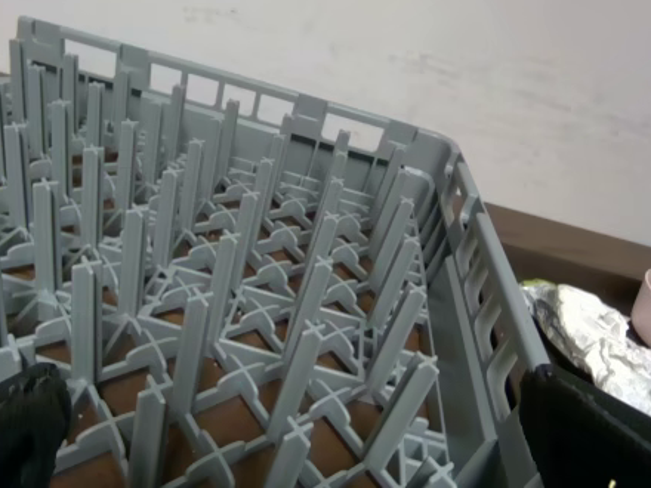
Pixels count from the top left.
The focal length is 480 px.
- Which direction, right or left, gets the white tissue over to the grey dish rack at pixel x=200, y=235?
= left
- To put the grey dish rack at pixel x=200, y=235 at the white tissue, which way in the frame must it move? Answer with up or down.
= down
